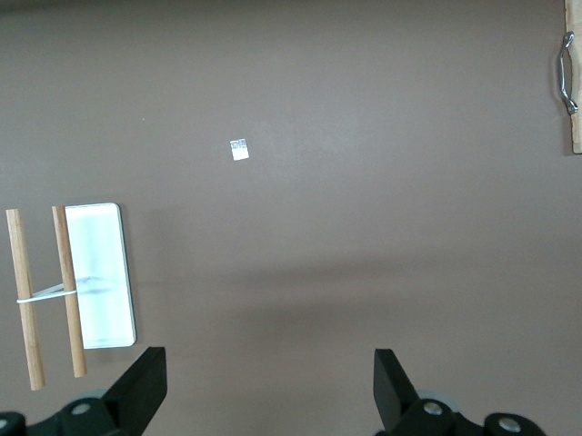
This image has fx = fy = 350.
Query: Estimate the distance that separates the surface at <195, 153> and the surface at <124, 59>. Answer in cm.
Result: 18.9
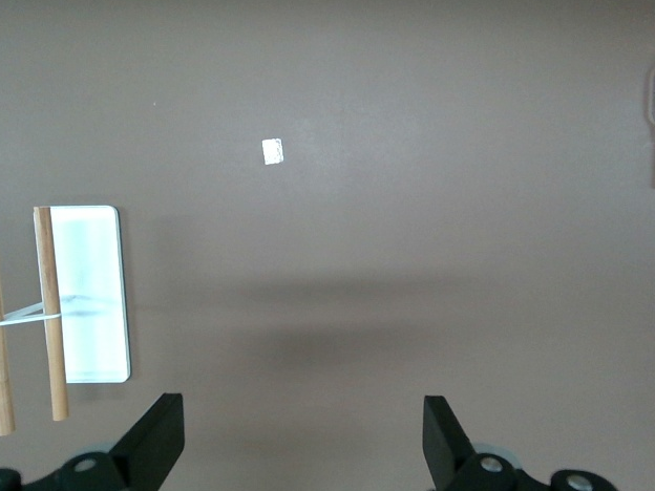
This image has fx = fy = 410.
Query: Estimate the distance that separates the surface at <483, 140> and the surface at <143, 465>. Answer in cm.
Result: 52.2
